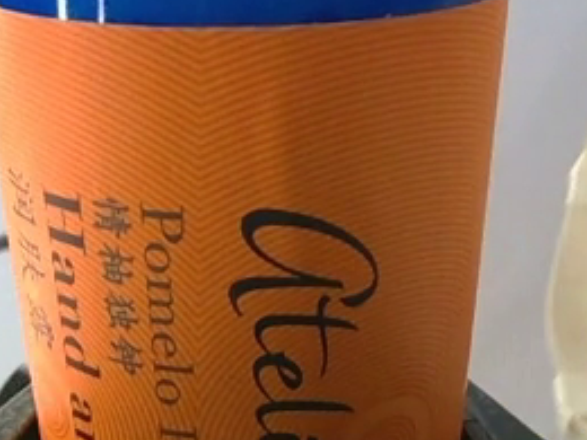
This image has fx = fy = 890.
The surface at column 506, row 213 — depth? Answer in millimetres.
Approximately 792 mm.
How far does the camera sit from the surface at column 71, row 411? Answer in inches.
Roughly 3.7 in.
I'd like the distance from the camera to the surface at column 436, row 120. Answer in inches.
I'd estimate 3.2 in.
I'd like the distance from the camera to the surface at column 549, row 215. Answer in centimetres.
Around 79.3 cm.
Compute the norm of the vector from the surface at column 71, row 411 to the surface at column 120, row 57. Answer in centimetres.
It comes to 4.0 cm.
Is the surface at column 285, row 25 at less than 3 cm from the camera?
No
